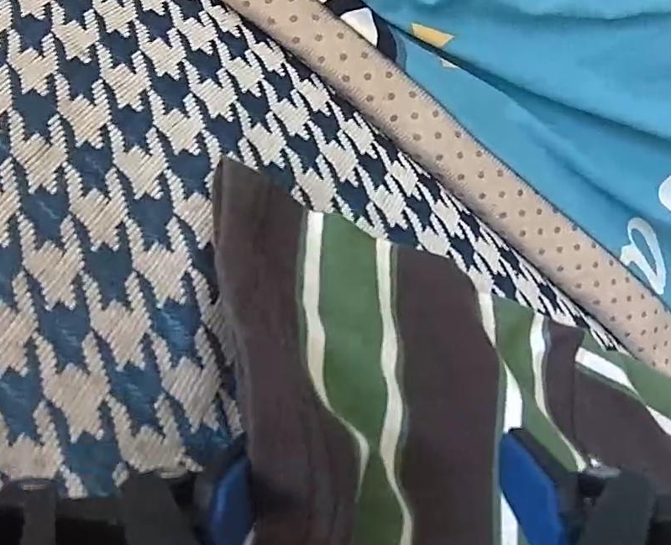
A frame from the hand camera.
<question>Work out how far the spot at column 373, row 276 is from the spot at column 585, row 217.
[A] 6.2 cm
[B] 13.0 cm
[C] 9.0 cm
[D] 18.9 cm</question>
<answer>[B] 13.0 cm</answer>
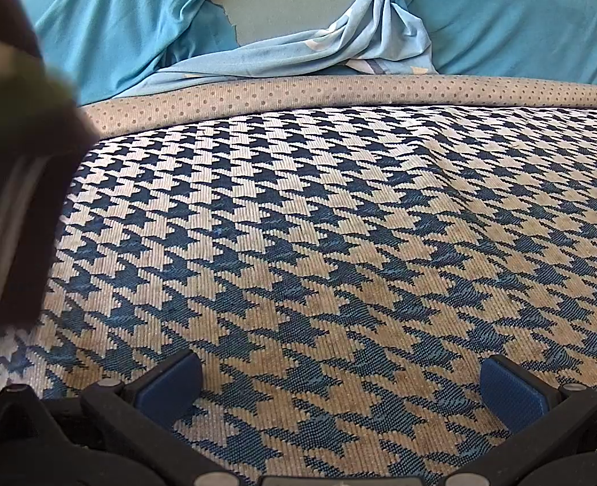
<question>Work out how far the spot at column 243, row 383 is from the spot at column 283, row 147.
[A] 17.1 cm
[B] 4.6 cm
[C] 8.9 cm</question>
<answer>[A] 17.1 cm</answer>
